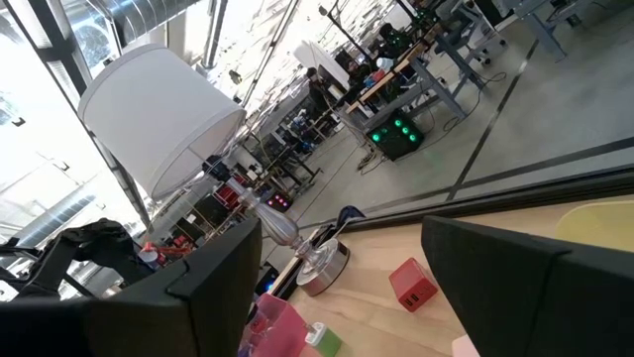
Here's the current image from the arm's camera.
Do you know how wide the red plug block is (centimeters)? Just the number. 4.3
